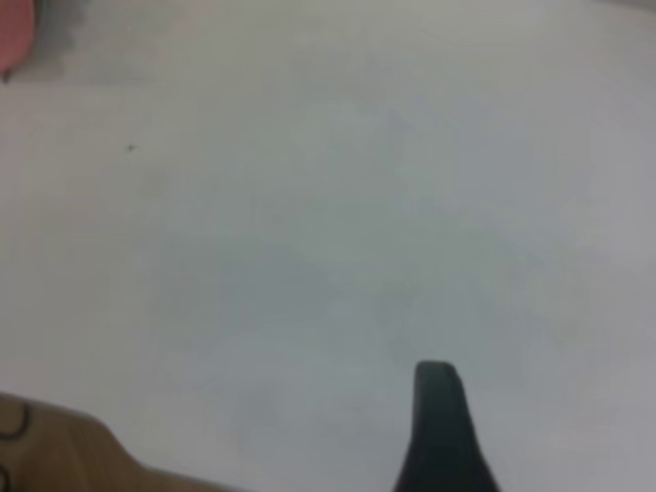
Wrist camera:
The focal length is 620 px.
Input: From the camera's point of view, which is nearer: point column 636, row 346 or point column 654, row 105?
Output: point column 636, row 346
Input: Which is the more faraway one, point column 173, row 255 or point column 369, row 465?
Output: point column 173, row 255
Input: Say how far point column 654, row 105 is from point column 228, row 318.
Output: 46.8 cm
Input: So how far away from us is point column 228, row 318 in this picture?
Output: 50.3 cm
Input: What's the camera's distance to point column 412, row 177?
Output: 57.8 cm
